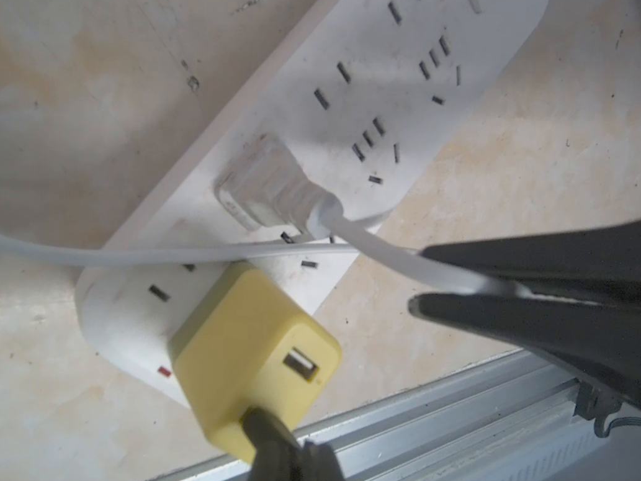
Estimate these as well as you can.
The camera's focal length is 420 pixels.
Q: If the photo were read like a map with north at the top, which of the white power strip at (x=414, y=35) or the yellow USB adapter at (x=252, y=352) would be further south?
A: the yellow USB adapter
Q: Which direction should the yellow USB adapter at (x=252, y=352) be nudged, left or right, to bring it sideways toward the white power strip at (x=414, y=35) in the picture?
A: right
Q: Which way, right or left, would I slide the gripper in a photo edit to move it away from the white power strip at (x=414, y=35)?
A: left
